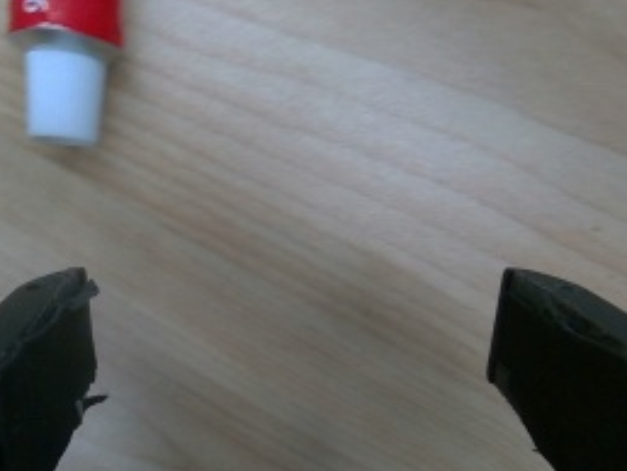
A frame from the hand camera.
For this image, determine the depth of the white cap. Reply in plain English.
It's about 9.6 cm away.

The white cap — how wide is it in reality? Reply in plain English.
Best guess: 1.4 cm.

